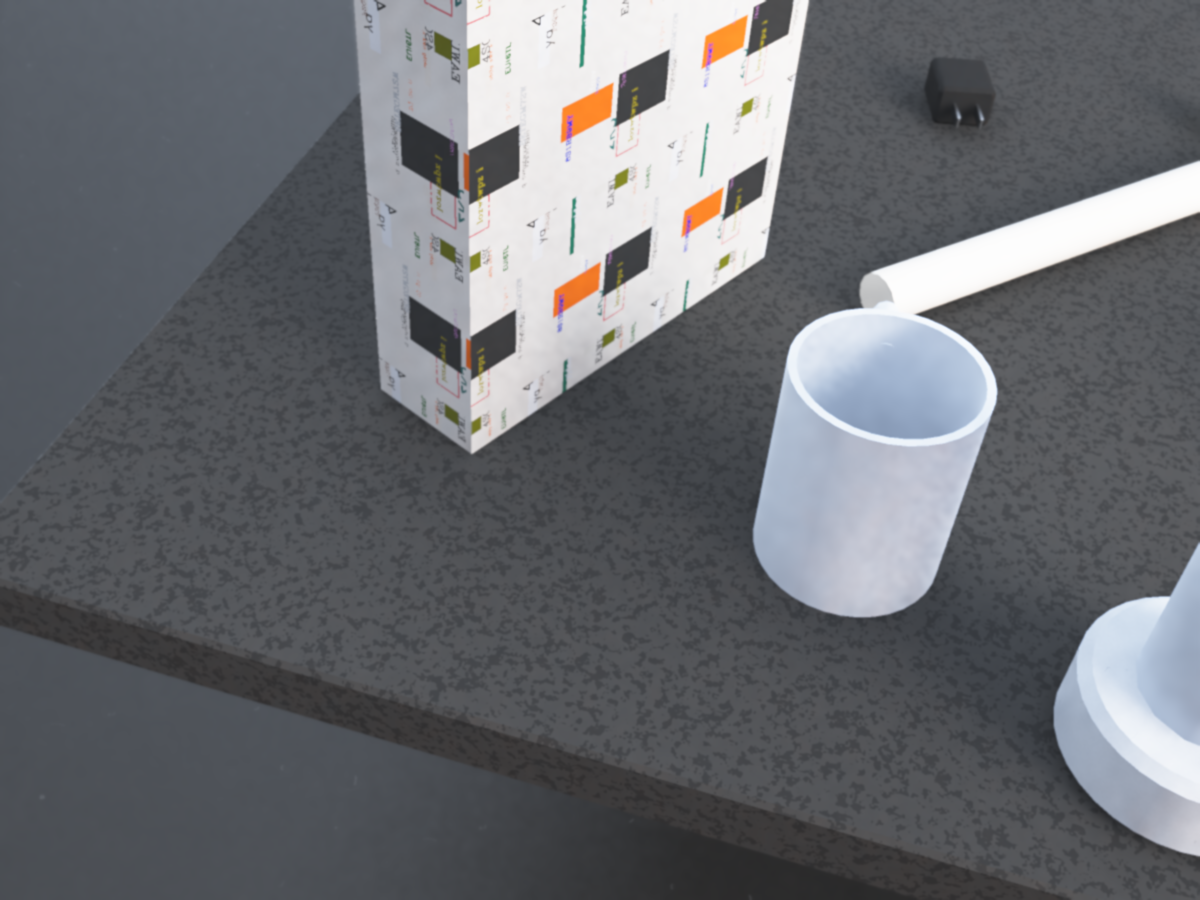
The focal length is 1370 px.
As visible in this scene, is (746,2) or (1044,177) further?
(1044,177)

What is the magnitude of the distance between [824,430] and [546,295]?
0.454ft

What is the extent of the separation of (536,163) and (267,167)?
1.386 meters

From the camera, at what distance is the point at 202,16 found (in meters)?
2.073

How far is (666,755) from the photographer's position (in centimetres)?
46.4

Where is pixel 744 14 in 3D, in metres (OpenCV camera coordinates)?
(0.058, -0.174, 0.548)

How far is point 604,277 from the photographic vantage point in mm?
570

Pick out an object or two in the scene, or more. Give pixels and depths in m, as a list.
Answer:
- mug (859, 487): 0.467 m

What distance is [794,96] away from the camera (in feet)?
2.584

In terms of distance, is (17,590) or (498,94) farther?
(17,590)

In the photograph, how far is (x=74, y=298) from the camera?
157.6cm

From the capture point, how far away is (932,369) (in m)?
0.507

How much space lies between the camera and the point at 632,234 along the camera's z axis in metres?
0.569

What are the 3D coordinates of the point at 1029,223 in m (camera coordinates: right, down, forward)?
(0.207, -0.109, 0.662)

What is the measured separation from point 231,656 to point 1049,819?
286mm

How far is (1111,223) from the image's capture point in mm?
676

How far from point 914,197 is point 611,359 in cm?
21.5

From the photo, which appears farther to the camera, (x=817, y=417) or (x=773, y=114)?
(x=773, y=114)
